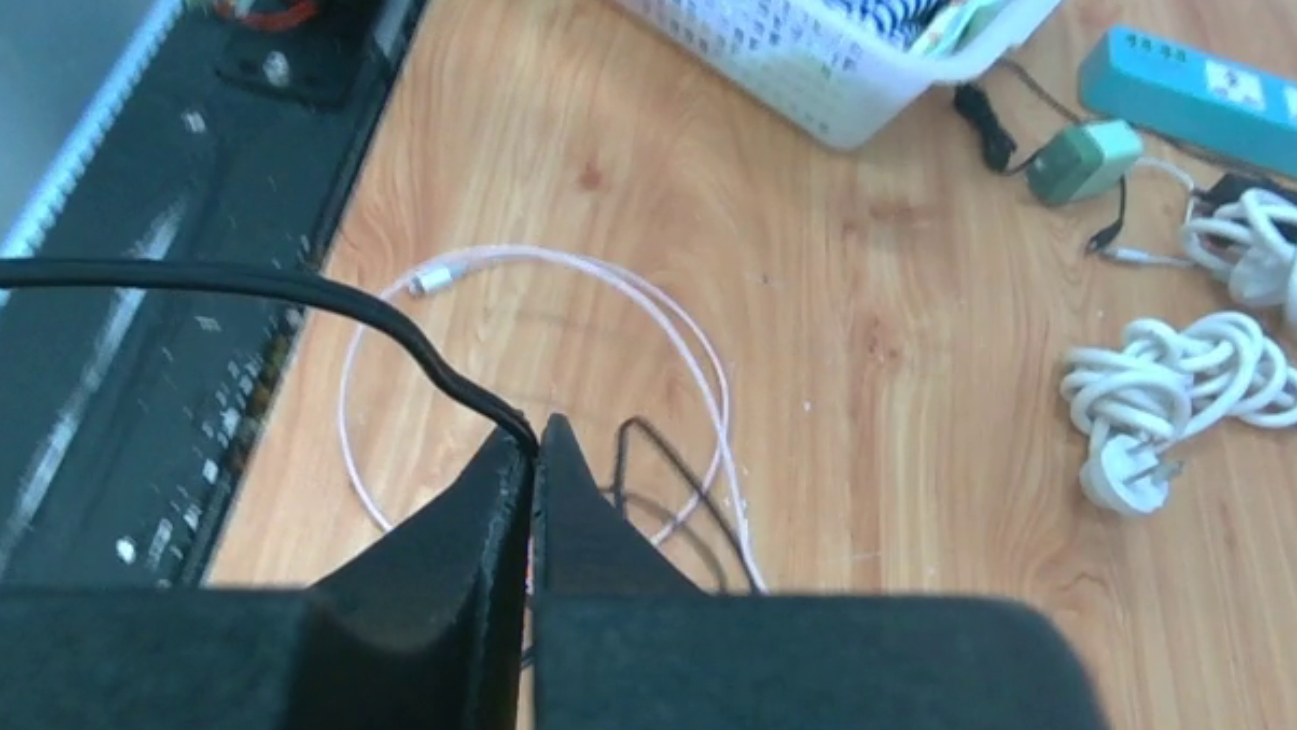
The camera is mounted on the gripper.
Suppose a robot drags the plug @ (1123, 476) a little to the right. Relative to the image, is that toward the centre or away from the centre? away from the centre
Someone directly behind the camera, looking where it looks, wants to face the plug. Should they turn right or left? right
